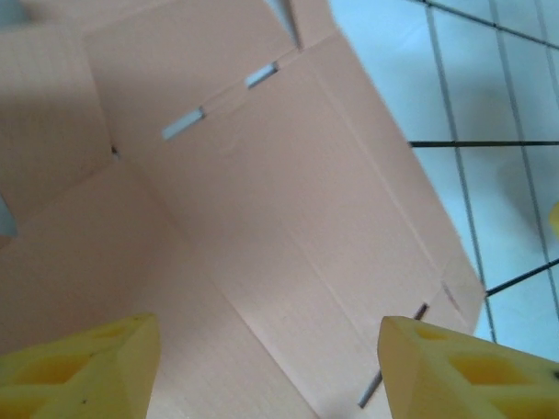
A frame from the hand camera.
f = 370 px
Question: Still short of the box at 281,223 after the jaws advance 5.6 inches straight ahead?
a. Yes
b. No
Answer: b

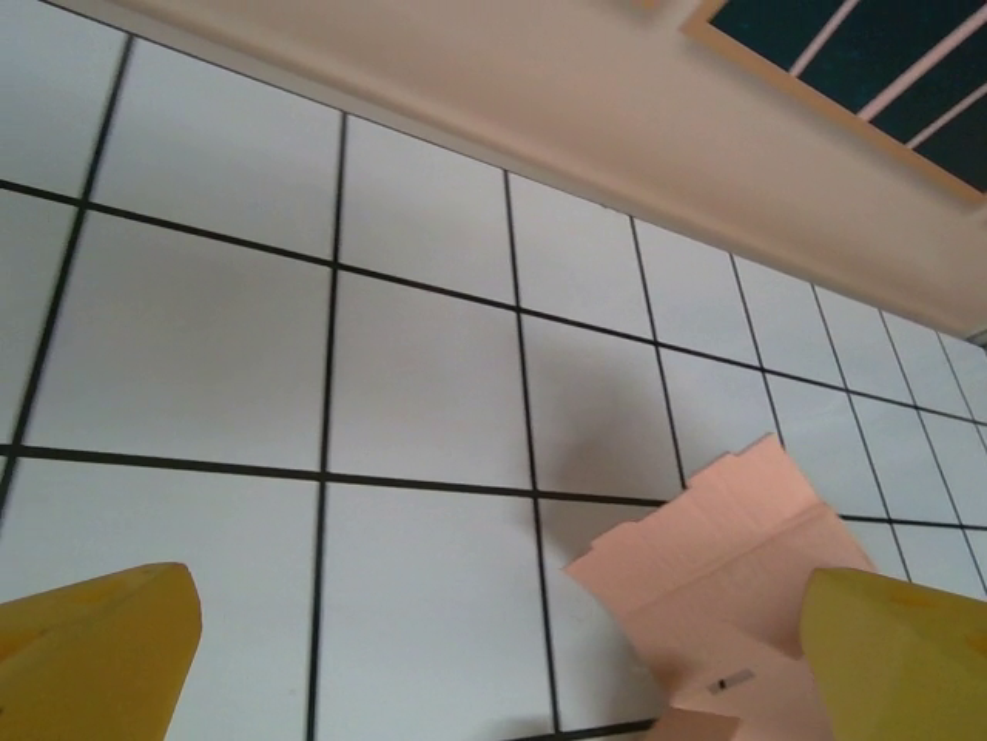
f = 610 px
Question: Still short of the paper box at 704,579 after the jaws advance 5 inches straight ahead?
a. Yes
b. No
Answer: b

